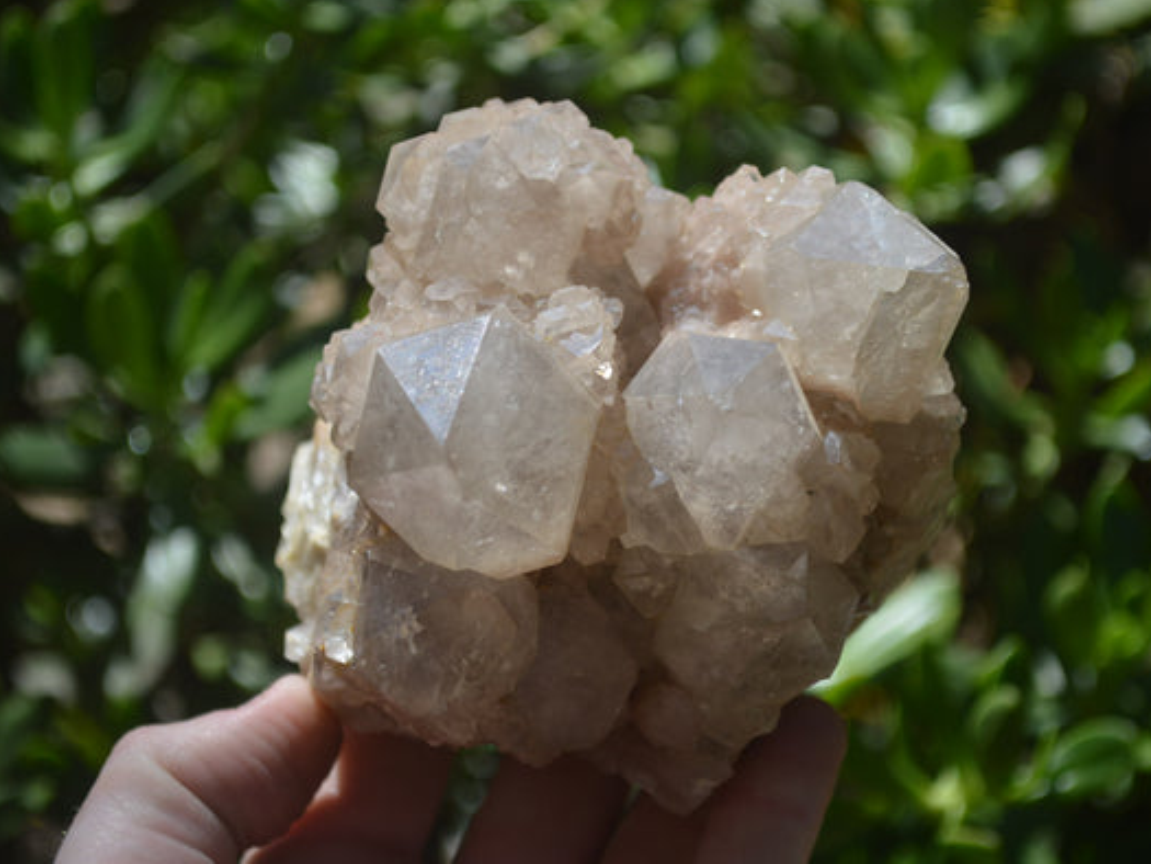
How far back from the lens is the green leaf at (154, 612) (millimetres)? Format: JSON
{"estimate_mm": 551}
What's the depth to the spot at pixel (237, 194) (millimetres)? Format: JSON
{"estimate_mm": 637}
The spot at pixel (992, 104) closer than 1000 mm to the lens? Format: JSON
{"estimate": true}
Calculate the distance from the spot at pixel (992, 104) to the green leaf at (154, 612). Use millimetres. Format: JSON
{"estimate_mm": 298}
